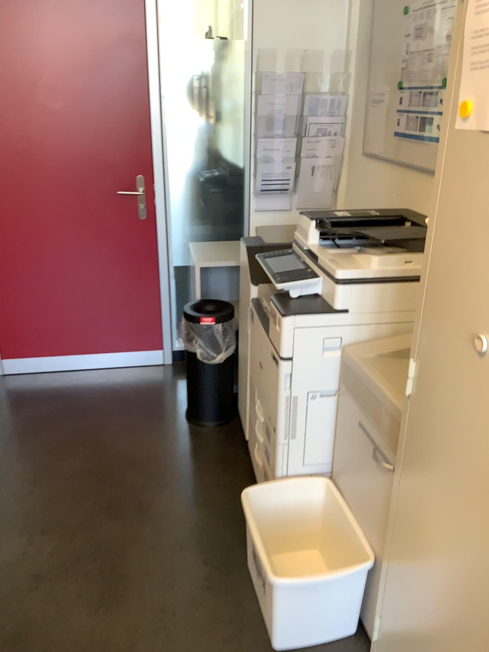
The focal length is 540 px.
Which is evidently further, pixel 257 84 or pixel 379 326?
pixel 257 84

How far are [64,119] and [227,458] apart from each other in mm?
1891

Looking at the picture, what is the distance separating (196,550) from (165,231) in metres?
1.80

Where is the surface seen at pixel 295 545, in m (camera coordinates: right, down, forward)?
(0.19, 0.81, 1.95)

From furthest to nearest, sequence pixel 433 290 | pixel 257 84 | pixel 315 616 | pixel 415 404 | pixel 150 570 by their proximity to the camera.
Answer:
1. pixel 257 84
2. pixel 150 570
3. pixel 315 616
4. pixel 415 404
5. pixel 433 290

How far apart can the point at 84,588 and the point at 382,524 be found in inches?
40.5

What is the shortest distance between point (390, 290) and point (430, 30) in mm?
1030

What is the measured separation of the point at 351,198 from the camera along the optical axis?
2.96 meters

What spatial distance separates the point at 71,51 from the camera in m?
2.68

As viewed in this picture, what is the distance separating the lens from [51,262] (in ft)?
10.0

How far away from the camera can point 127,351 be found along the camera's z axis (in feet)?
11.0

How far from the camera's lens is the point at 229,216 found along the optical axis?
324 centimetres

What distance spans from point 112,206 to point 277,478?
180cm

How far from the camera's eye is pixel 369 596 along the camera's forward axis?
62.9 inches

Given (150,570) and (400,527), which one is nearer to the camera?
(400,527)

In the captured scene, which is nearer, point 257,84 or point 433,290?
point 433,290

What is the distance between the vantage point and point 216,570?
190 centimetres

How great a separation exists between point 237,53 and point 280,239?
3.97ft

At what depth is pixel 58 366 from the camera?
328 centimetres

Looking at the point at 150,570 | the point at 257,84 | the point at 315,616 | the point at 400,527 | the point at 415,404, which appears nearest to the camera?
the point at 415,404

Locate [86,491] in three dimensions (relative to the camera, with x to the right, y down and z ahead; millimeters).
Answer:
(-656, 722, 2270)

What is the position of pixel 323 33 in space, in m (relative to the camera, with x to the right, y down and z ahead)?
(0.42, -1.49, 2.83)

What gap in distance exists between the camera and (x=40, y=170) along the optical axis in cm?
287
